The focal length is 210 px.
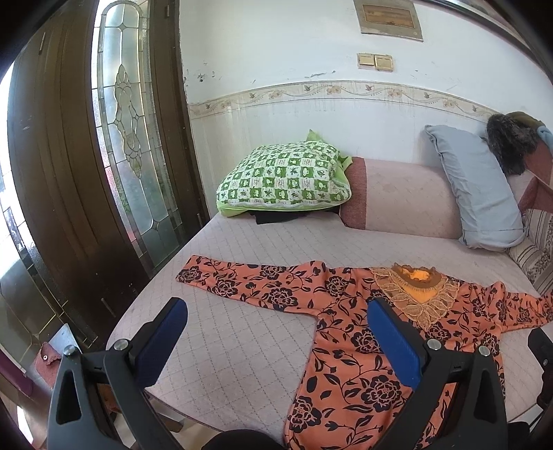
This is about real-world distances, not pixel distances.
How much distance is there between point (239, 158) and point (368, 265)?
3.136ft

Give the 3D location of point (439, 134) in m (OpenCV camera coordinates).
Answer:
(0.732, -0.455, 0.649)

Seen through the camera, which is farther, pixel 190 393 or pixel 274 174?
pixel 274 174

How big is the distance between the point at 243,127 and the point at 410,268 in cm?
107.2

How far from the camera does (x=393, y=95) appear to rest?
73.6 centimetres

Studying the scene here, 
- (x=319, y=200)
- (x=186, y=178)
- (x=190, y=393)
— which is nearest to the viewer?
(x=190, y=393)

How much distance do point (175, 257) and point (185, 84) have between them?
3.671 ft

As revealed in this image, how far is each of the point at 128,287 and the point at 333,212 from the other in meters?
1.009

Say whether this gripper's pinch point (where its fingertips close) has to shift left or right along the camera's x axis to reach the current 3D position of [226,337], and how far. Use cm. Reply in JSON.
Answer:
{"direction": "left", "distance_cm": 10.6}

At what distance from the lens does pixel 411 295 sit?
1.469 feet

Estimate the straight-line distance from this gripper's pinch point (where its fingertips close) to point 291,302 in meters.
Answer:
0.375

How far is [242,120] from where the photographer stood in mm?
1061

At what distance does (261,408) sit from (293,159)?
719 mm

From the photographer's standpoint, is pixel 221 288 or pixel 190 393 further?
pixel 221 288

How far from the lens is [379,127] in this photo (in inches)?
33.40

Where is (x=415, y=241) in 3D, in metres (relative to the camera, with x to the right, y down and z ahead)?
(0.513, 0.020, 0.656)

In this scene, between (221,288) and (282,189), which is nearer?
(221,288)

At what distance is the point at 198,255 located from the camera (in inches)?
25.73

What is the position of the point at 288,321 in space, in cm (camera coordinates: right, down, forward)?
(2.8, 18.7, 44.0)

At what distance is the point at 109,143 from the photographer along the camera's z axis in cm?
63.1

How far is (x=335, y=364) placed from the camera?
32.4cm

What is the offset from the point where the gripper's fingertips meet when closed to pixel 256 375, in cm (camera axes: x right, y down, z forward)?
(-3.6, 22.1, 19.8)

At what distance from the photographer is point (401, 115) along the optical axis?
30.39 inches

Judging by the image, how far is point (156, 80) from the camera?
0.756 metres

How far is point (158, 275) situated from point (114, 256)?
14.33 inches

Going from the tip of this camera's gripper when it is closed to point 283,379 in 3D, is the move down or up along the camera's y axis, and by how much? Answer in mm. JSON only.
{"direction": "down", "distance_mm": 223}

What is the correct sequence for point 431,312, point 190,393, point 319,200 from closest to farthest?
point 190,393, point 431,312, point 319,200
